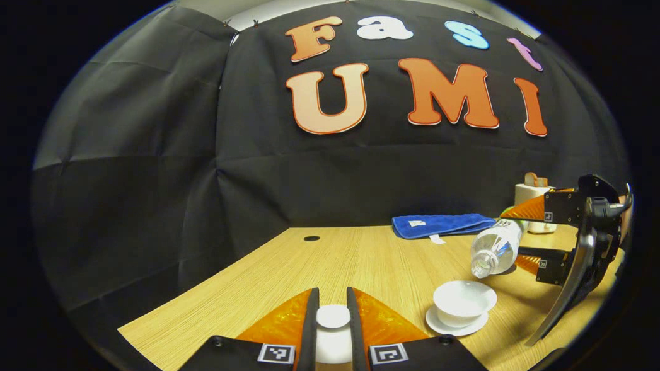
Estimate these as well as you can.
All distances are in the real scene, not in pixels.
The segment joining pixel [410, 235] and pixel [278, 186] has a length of 513 mm.
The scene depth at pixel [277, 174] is 750 mm.
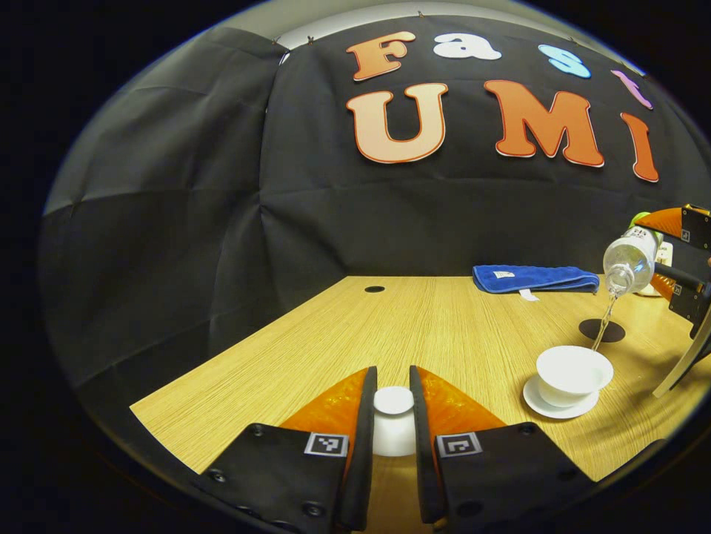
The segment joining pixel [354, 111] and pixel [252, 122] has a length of 335 mm.
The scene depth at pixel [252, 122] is 588 mm.
